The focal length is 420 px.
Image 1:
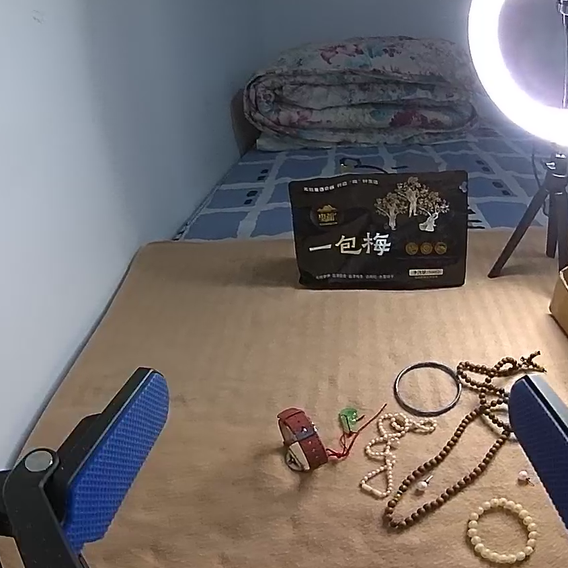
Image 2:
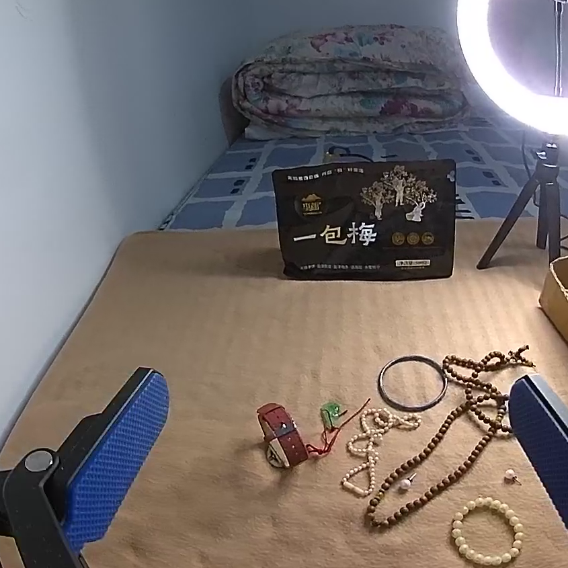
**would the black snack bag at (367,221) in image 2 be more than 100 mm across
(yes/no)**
yes

